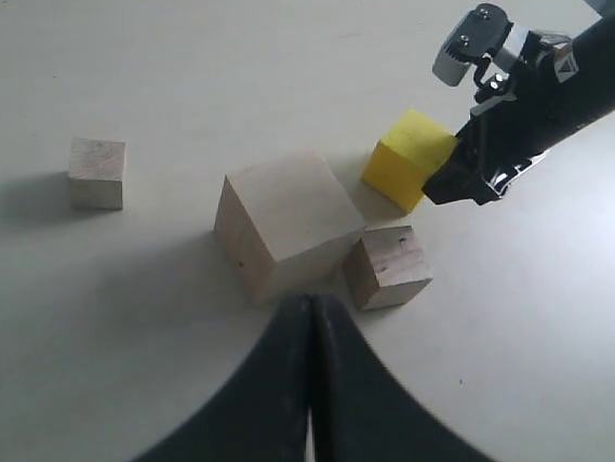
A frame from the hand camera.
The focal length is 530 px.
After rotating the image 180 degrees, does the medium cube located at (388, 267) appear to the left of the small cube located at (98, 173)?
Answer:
yes
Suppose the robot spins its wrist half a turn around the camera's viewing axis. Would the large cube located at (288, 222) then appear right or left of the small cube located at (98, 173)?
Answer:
left
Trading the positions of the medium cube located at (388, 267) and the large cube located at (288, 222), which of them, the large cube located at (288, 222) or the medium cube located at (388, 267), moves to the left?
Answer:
the medium cube
